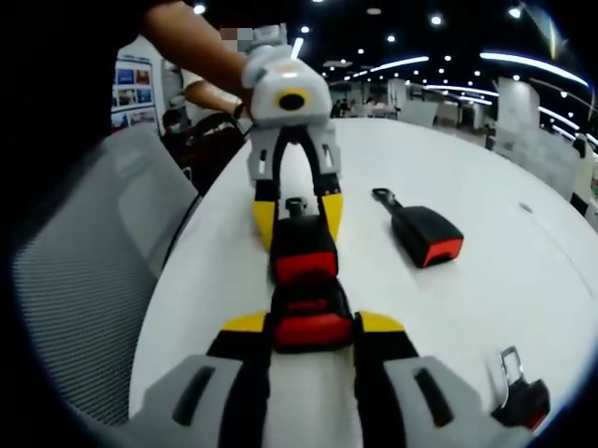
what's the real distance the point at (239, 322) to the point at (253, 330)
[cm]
1.1 centimeters.
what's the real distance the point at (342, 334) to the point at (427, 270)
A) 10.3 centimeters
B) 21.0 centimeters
A)
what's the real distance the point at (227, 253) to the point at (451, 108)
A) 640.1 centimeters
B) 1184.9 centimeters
A)
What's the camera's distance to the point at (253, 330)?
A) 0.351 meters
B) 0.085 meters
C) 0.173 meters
B)
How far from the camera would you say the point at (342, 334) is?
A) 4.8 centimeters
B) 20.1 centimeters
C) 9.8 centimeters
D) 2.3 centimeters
C)
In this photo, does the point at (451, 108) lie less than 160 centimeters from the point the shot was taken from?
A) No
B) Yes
A)
